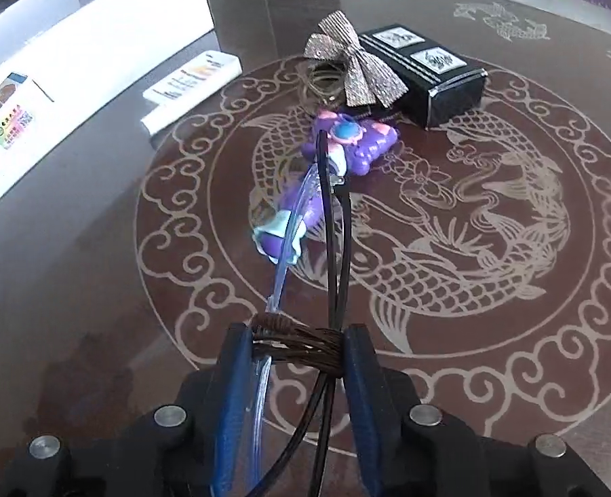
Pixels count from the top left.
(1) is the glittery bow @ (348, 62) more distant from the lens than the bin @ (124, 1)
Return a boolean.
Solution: False
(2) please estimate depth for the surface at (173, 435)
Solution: Roughly 2.8 inches from the viewpoint.
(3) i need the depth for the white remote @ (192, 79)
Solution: 12.9 inches or so.
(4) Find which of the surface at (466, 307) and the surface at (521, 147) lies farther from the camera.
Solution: That's the surface at (521, 147).
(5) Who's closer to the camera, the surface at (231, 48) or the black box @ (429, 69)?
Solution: That's the black box @ (429, 69).
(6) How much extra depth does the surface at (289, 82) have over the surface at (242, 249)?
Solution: Estimated 3.7 inches.
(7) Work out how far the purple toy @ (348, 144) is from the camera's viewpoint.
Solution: It's 9.6 inches away.
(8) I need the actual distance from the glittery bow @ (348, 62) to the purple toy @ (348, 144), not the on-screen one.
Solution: About 2.5 inches apart.
